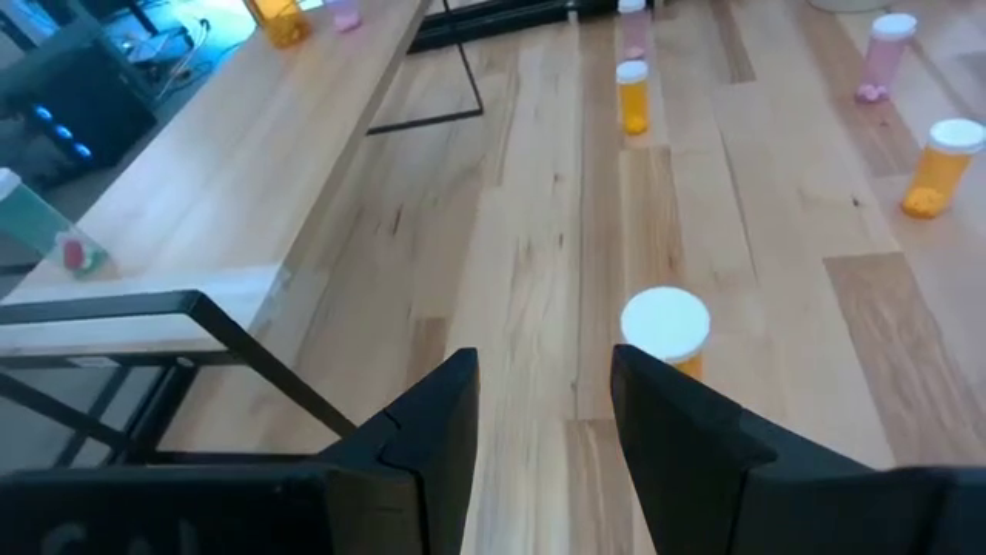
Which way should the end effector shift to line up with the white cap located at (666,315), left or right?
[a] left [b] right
[b]
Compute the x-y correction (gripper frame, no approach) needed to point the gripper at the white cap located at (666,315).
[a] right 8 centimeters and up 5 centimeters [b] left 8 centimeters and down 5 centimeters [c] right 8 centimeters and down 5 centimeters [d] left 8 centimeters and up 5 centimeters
[c]
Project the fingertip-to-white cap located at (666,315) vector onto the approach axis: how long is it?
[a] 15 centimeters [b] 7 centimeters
[a]
